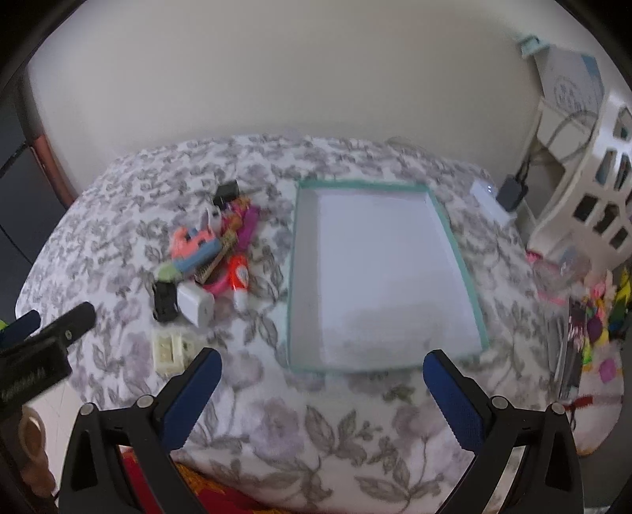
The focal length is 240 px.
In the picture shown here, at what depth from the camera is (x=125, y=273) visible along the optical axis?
320mm

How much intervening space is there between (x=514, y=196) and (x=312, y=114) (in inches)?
19.72

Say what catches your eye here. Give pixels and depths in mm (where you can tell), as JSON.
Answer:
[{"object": "white charger cube", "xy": [196, 305], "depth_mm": 253}, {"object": "black block", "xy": [164, 303], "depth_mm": 268}, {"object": "white lattice basket", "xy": [597, 189]}, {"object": "cream wall socket", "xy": [171, 352], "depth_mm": 240}, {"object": "black adapter", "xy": [512, 193], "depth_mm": 333}, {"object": "orange-capped glue bottle", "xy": [239, 282], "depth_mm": 290}]

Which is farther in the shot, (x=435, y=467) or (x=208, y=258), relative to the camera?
(x=208, y=258)

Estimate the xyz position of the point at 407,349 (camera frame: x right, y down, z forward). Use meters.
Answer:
(0.101, 0.082, 0.261)

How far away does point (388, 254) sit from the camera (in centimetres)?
33.3

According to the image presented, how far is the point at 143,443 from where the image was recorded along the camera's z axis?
1.73 inches

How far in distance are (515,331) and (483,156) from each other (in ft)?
1.61

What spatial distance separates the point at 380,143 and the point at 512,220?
359 mm

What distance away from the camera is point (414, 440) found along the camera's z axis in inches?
8.03

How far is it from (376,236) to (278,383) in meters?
0.24

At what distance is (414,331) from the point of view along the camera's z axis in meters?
0.27

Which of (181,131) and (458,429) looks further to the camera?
(181,131)

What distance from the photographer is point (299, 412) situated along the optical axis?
8.88 inches

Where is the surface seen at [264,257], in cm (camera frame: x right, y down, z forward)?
(-7.8, -2.9, 33.4)

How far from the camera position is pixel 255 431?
0.21 meters

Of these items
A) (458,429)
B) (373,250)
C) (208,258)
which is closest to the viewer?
(458,429)

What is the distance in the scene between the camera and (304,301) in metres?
0.29
